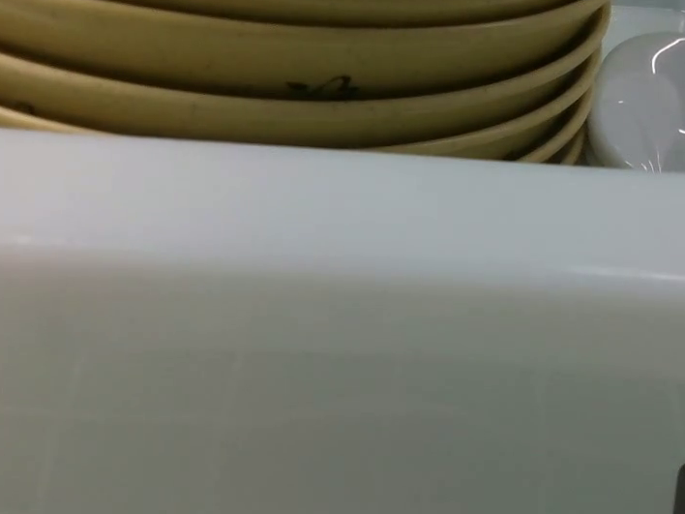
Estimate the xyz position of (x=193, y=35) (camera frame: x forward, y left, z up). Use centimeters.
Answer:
(18.3, 3.0, 4.5)

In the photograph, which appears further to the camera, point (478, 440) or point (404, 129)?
point (404, 129)

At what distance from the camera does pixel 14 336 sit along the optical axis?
5.64 inches

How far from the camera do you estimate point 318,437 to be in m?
0.158

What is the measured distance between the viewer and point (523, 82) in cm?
21.0

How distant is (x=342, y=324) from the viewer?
131 millimetres

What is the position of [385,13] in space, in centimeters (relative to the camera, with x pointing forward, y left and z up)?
(18.2, -0.9, 5.0)

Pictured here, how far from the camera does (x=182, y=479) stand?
0.176m

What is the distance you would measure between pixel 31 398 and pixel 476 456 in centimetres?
7.9

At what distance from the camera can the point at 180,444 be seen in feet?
0.543

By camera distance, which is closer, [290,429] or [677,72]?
[290,429]

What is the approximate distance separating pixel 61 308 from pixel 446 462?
0.073 metres

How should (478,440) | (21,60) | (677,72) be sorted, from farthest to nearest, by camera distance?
1. (677,72)
2. (21,60)
3. (478,440)

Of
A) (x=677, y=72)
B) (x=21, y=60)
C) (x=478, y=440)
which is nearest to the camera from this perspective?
(x=478, y=440)

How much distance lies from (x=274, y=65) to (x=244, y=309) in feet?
0.238

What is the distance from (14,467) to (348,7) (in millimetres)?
113

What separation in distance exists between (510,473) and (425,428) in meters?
0.022

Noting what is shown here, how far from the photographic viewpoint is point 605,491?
163 millimetres

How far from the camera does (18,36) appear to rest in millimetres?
192

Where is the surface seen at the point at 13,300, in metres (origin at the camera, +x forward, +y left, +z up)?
(0.136, 0.049, -0.007)

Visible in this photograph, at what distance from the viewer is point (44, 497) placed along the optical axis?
18.8 centimetres

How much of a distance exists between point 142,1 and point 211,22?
0.58 inches

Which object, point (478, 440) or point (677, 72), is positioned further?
point (677, 72)
